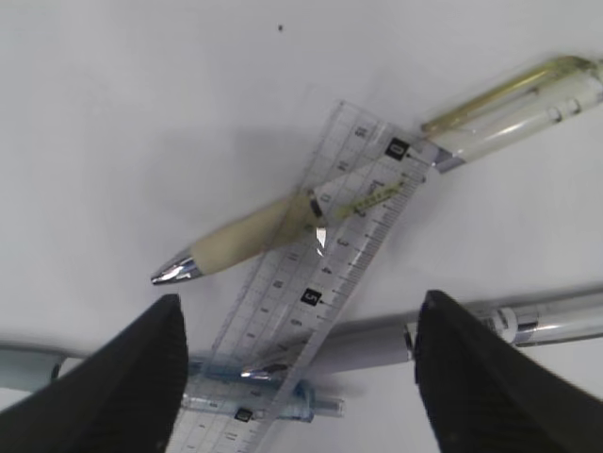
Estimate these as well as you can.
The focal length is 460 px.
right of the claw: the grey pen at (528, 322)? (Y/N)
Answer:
Y
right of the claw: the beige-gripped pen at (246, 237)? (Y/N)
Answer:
N
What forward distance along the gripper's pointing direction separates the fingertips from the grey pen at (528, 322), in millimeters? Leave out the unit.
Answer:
18
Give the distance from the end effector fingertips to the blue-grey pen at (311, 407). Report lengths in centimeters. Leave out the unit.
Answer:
5.5
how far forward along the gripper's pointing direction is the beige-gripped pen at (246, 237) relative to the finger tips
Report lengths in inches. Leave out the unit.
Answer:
0.7
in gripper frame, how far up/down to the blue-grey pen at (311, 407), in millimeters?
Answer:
down 52
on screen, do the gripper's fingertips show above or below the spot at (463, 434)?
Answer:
above
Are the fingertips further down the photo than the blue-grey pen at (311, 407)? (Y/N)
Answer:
N
